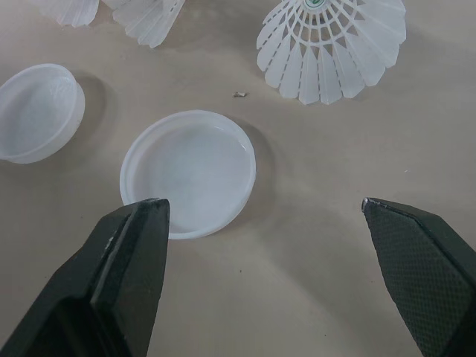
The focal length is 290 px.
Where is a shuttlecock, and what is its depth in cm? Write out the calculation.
Location: (324, 48)
Endpoints: (259, 52), (398, 52)
Size in the image = 398 − 259 = 139 px
True size ≈ 7.2 cm
Distance = focal length × true size ÷ size in the image = 290 × 7.2 ÷ 139 = 15.0 cm
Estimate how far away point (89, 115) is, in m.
0.18
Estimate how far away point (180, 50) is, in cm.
18.2
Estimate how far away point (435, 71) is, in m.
0.14
